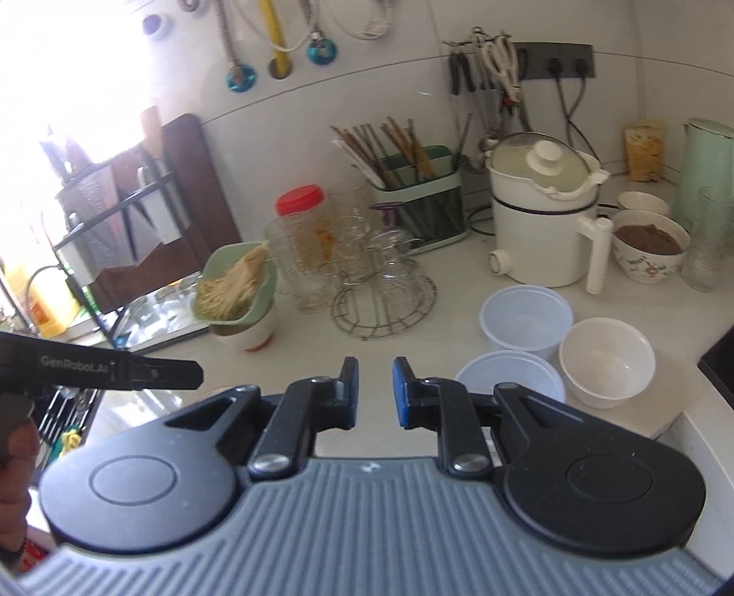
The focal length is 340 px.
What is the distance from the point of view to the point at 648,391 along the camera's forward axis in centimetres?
28.1

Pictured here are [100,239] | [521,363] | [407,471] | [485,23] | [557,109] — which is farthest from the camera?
[557,109]

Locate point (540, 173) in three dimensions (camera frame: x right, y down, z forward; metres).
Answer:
(0.241, -0.153, 0.423)

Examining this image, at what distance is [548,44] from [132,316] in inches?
44.05

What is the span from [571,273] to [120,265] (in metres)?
0.771

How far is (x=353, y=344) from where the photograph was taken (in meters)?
0.486

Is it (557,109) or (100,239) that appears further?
(557,109)

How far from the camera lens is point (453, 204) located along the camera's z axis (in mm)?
614

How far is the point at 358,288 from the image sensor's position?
1.937 ft

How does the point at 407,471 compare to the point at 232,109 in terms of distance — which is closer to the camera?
the point at 407,471

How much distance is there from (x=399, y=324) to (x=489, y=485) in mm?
449

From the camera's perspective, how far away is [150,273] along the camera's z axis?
1.912 ft

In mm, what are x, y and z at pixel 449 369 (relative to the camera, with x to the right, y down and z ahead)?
(99, 110, 406)

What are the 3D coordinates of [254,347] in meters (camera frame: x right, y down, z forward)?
(-0.183, 0.105, 0.504)

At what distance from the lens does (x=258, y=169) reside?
0.611 metres

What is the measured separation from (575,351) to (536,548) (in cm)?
38.1

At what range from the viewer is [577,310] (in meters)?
0.422

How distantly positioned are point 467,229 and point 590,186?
294 mm

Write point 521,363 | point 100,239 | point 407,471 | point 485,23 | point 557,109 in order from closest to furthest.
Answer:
point 407,471, point 521,363, point 100,239, point 485,23, point 557,109

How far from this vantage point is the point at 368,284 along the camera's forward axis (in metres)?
0.597

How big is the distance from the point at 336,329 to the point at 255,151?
1.224 ft

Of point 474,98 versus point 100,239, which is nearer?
point 100,239

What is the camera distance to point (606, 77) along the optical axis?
592 mm
